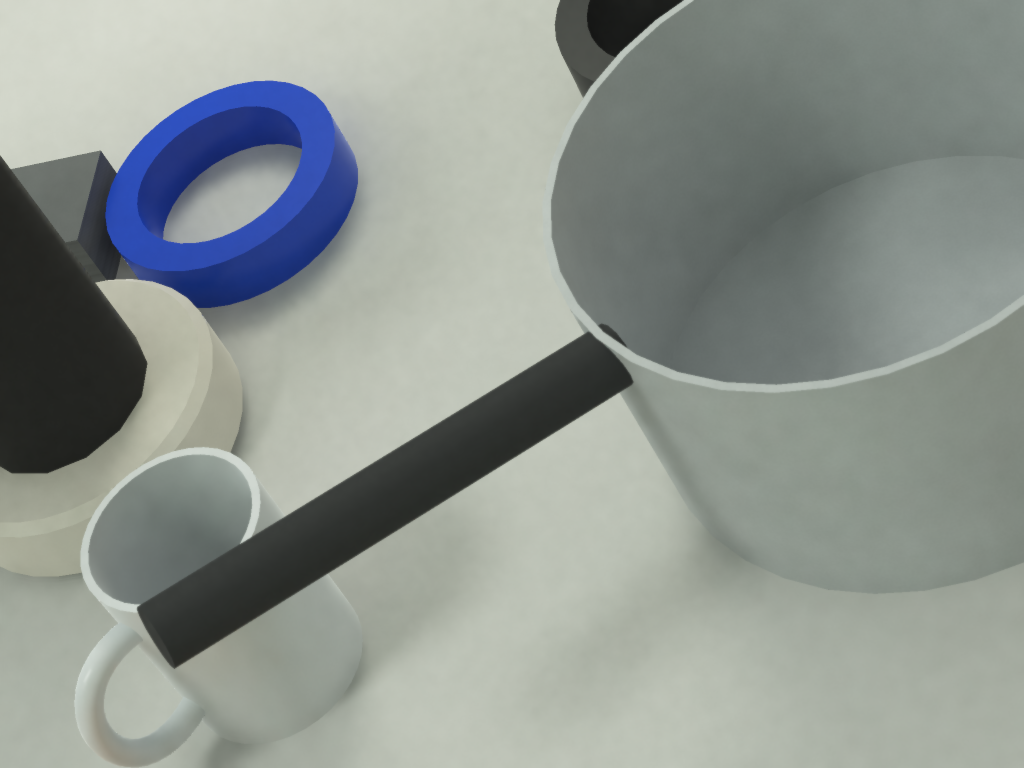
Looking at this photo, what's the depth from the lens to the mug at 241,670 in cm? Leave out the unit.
88.6

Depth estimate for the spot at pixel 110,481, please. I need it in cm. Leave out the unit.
97.8

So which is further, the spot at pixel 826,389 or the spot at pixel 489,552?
spot at pixel 489,552

